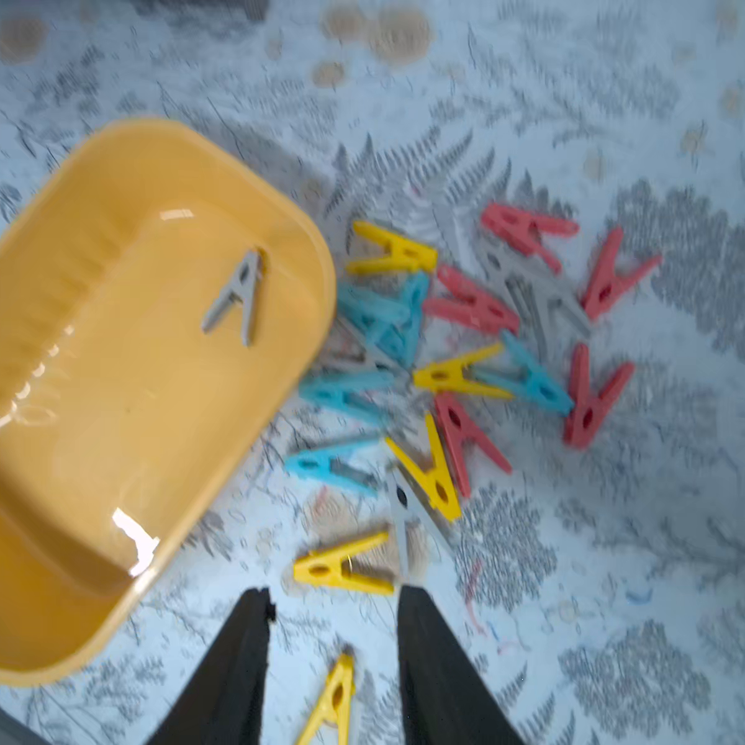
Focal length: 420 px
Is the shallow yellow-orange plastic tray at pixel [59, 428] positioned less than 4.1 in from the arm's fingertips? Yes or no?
No

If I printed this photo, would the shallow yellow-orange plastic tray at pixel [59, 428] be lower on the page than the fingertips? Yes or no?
No

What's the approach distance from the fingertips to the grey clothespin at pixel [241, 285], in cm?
19 cm

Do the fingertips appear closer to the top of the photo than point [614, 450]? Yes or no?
No

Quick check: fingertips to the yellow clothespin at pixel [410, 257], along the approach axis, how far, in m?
0.20 m

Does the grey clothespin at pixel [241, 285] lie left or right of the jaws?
Left

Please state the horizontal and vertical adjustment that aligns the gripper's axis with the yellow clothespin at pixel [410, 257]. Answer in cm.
Right 5 cm and up 3 cm

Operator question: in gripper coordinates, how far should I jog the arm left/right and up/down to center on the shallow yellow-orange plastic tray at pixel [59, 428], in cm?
Left 17 cm and down 6 cm

